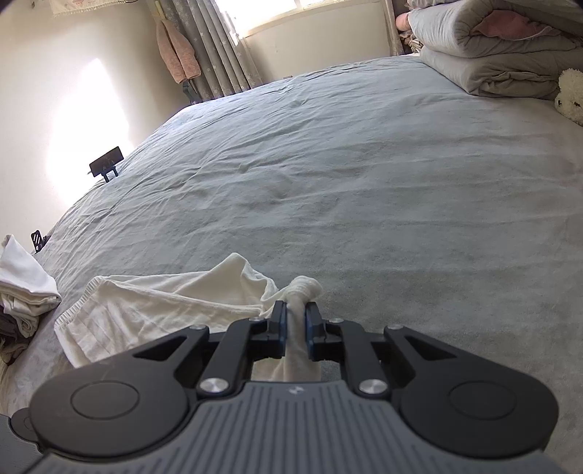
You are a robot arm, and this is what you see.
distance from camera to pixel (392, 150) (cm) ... 34.7
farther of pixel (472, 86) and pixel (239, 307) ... pixel (472, 86)
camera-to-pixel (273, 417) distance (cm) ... 4.6
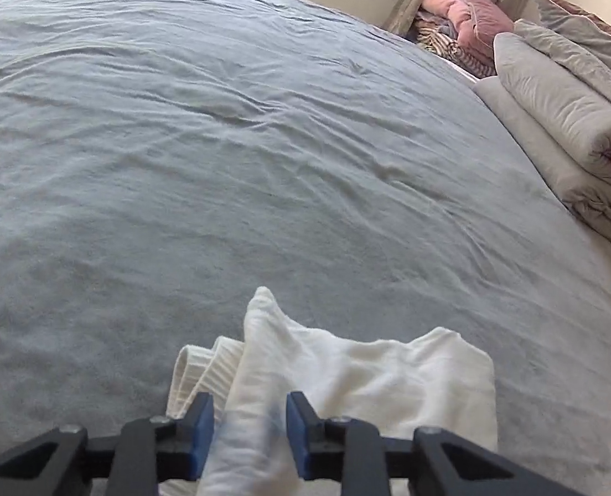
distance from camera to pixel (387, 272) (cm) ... 31.3
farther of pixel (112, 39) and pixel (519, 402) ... pixel (112, 39)
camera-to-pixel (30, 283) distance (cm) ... 18.4
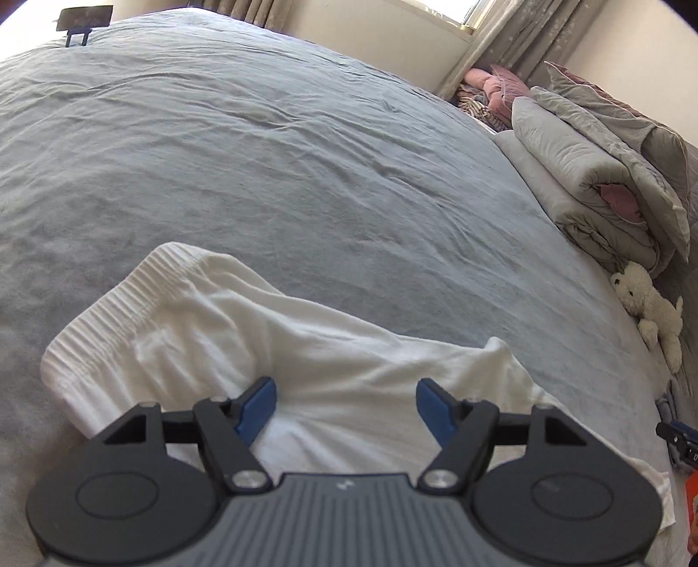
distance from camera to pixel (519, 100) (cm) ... 88.1
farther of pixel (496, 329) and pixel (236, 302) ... pixel (496, 329)
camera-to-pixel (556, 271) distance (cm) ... 45.5
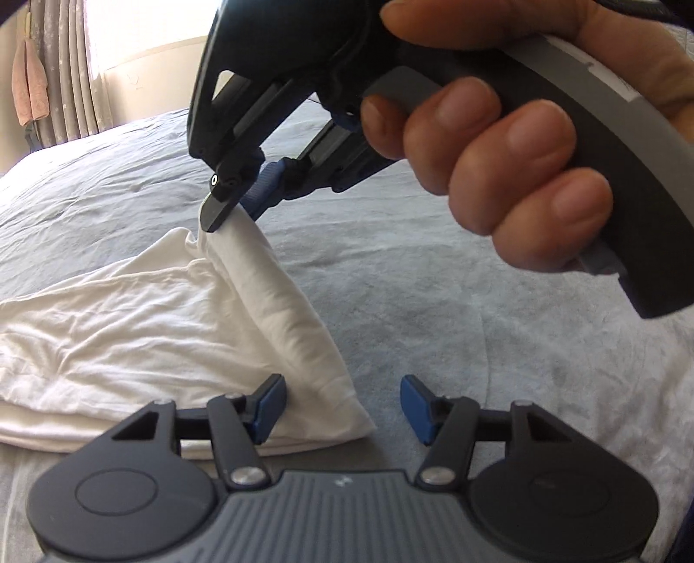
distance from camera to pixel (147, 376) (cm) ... 15.7
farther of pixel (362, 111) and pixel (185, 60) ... pixel (185, 60)
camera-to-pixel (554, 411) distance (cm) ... 15.2
